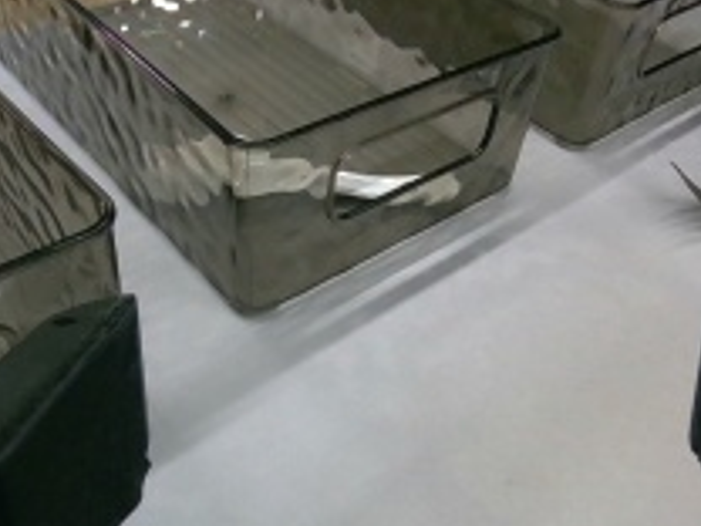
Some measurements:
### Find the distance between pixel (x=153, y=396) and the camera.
241 mm

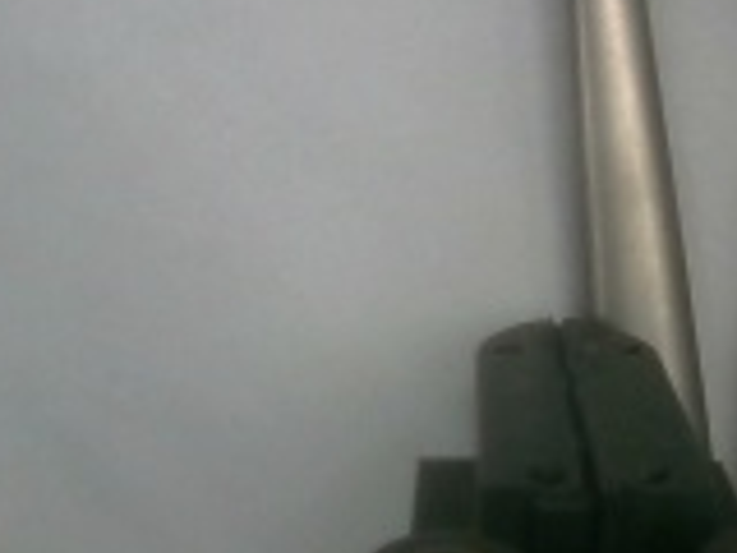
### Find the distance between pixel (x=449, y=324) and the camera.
112 mm

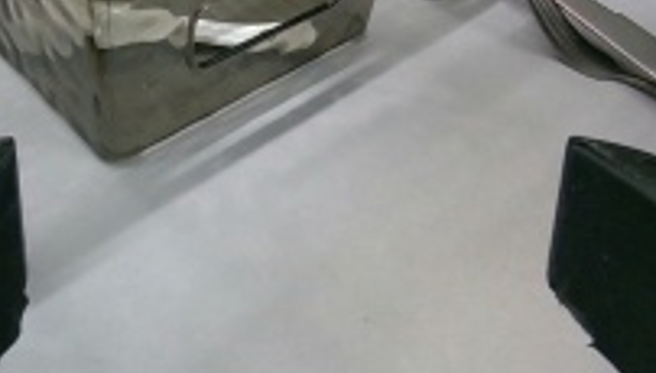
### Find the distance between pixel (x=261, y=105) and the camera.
293 mm

